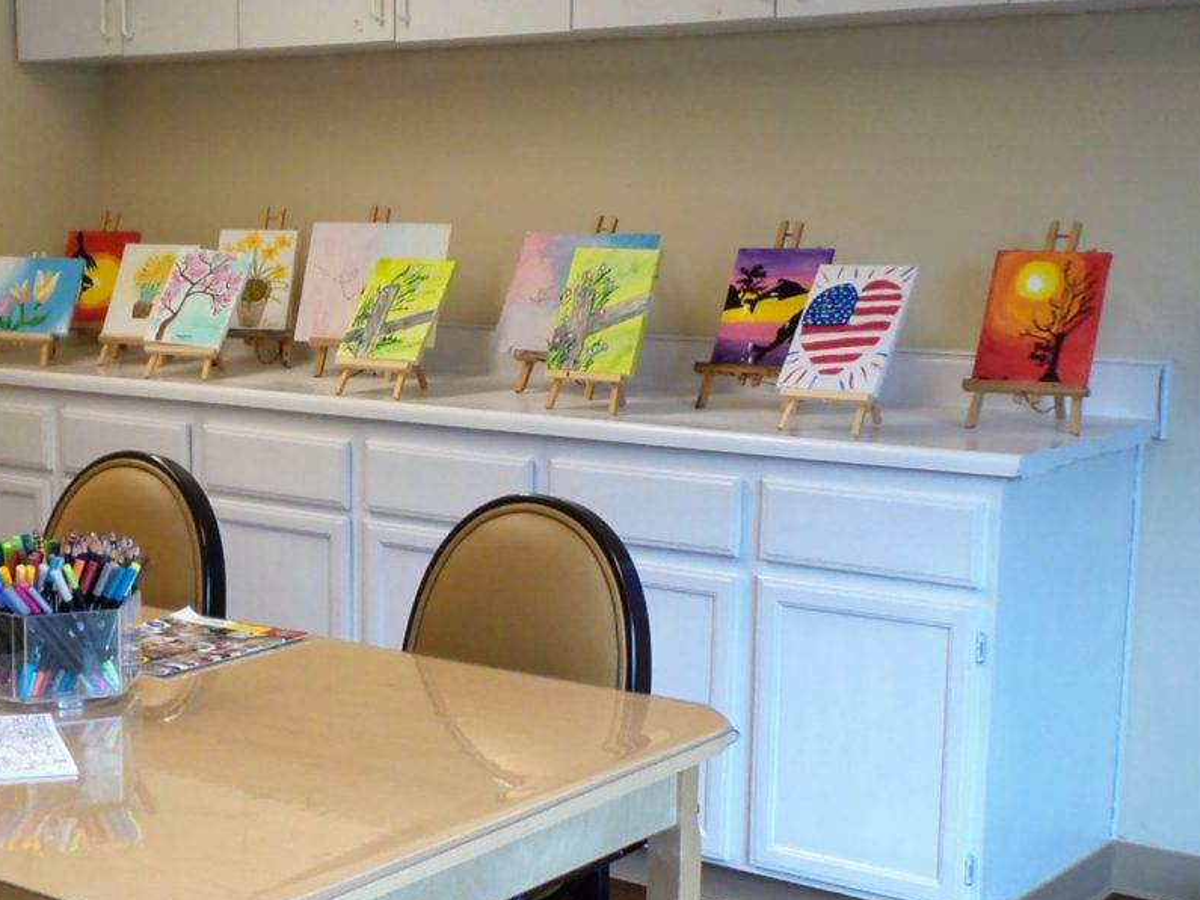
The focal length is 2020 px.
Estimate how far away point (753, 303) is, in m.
4.047
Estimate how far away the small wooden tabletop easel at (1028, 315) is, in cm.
368.0
